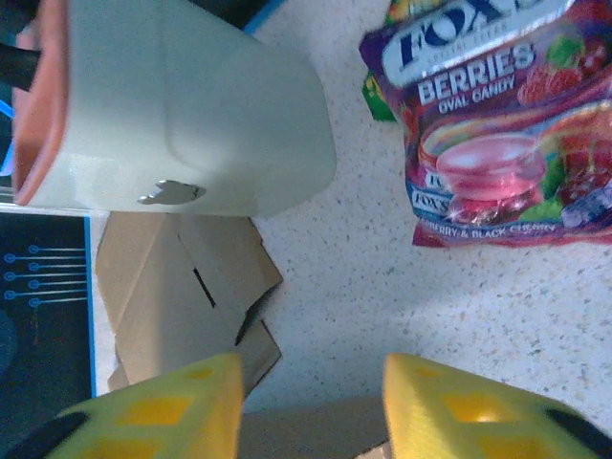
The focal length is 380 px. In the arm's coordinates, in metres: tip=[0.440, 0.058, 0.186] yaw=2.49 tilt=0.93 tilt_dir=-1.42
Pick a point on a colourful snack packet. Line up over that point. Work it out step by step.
Colourful snack packet: at (495, 86)
Going straight down, the gripper lands at: (517, 318)
Offset right in the picture ≈ 0.016 m, ignoring height (the point only appears left of the landing spot because of the viewpoint)
Offset up in the picture ≈ 0.113 m
Picture right, in the arm's axes = (cos(yaw), sin(yaw)) = (cos(2.49), sin(2.49)) = (-0.795, 0.606)
Picture up, in the arm's axes = (-sin(yaw), cos(yaw)) = (-0.606, -0.795)
Move = offset right · picture right + offset up · picture up = 0.016 · (-0.795, 0.606) + 0.113 · (-0.606, -0.795) = (-0.081, -0.080) m
Goal = tip + move = (0.440, 0.058) + (-0.081, -0.080) = (0.359, -0.022) m
Distance to move = √((-0.081)² + (-0.080)²) = 0.114 m
Lined up before the move (within 0.02 m)? 0.114 ≥ 0.02, so no
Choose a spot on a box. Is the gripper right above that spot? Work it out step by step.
Box: at (182, 277)
Going straight down, the gripper lands at: (517, 318)
Offset right in the picture ≈ -0.374 m
Offset up in the picture ≈ 0.030 m
Picture right, in the arm's axes = (cos(yaw), sin(yaw)) = (cos(2.49), sin(2.49)) = (-0.795, 0.606)
Picture up, in the arm's axes = (-sin(yaw), cos(yaw)) = (-0.606, -0.795)
Move = offset right · picture right + offset up · picture up = -0.374 · (-0.795, 0.606) + 0.030 · (-0.606, -0.795) = (0.279, -0.250) m
Goal = tip + move = (0.440, 0.058) + (0.279, -0.250) = (0.719, -0.192) m
Distance to move = √(0.279² + (-0.250)²) = 0.375 m
Lined up (within 0.02 m)? 0.375 ≥ 0.02, so no
